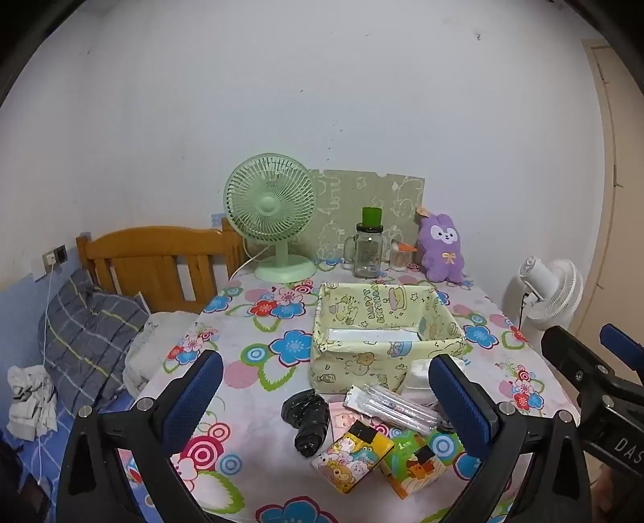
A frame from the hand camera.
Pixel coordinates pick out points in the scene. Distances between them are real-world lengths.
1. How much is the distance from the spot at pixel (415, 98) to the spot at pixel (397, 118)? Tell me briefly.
I'd say 9.7 cm.
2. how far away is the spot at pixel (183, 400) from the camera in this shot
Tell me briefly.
I'd say 6.8 cm.
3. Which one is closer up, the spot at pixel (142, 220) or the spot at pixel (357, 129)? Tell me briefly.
The spot at pixel (357, 129) is closer.
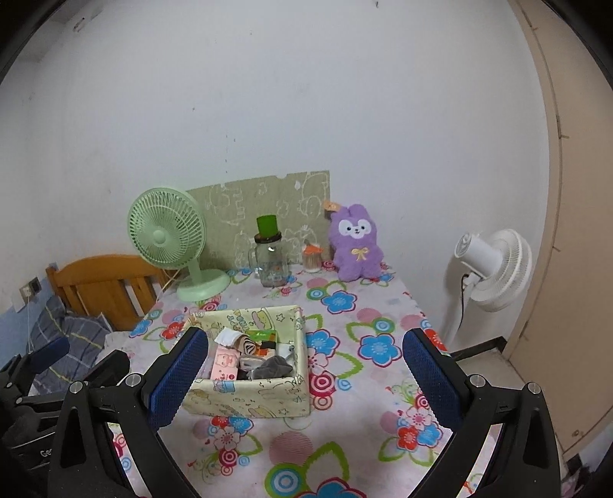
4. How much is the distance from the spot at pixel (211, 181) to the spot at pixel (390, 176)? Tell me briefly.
I'd say 54.3 cm.
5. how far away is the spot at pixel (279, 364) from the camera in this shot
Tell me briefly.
I'd say 29.2 cm.
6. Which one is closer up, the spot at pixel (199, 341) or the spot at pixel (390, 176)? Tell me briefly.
The spot at pixel (199, 341) is closer.
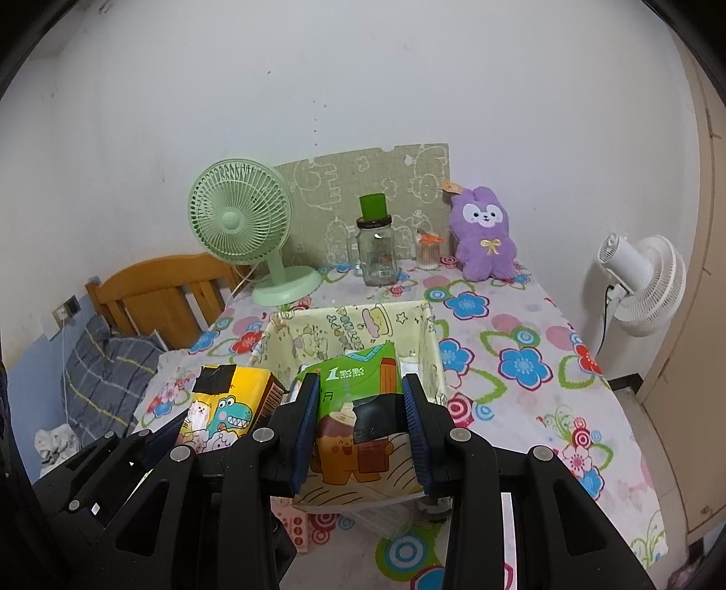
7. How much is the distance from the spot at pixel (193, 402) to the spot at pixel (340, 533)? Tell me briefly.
I'd say 18.5 cm.
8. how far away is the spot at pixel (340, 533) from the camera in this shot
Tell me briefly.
I'd say 19.5 cm.
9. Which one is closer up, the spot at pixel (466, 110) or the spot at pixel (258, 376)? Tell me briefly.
The spot at pixel (258, 376) is closer.
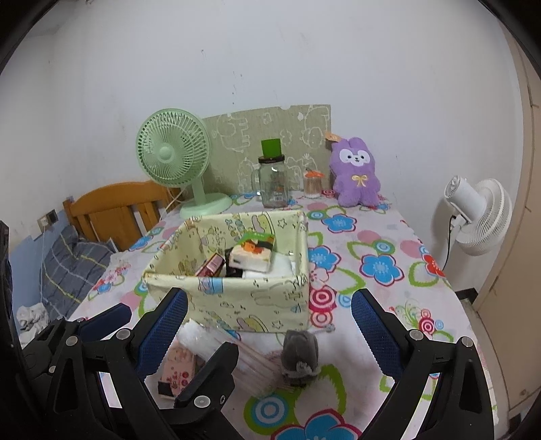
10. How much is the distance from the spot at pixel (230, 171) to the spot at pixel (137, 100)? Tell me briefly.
I'd say 49.4 cm.
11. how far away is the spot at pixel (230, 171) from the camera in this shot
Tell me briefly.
I'd say 68.1 cm.
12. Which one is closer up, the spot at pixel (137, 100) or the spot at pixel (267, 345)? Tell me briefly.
The spot at pixel (267, 345) is closer.
